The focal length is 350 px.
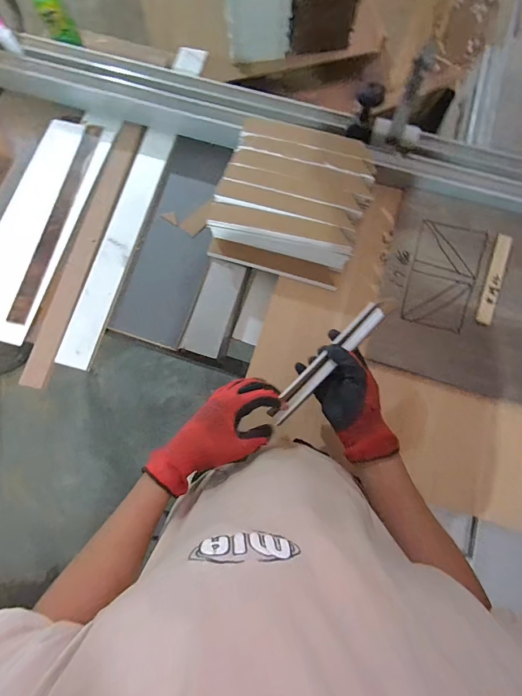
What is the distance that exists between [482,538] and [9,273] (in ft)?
3.067

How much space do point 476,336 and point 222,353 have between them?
44.3 cm

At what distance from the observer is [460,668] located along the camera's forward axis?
0.199m

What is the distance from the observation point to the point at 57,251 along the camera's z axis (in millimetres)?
681

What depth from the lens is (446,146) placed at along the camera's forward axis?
63.7 cm

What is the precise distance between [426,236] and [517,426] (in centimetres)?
36.0

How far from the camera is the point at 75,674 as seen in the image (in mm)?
153

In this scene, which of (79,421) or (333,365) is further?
(79,421)

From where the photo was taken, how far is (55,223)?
693mm

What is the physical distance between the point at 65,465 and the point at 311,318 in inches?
50.77

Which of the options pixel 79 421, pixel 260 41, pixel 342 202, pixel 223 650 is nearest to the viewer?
pixel 223 650

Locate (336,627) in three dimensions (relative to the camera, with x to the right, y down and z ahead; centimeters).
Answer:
(4.1, 15.0, 19.4)

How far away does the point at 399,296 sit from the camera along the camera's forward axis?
2.070 ft

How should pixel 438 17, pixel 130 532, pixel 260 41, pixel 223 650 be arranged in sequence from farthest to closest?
pixel 438 17, pixel 260 41, pixel 130 532, pixel 223 650

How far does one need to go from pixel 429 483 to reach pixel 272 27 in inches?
77.59

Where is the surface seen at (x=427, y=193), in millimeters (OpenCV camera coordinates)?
(318, -296, 670)

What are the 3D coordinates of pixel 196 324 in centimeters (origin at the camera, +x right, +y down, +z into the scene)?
(-12.1, -4.5, 65.3)

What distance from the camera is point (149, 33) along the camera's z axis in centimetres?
186.6

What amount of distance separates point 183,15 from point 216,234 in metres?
2.084

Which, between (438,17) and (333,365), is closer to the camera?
(333,365)

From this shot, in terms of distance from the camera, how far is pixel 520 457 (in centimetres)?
57.8

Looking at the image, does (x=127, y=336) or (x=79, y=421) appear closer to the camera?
(x=127, y=336)

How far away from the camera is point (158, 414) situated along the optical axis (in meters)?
1.417
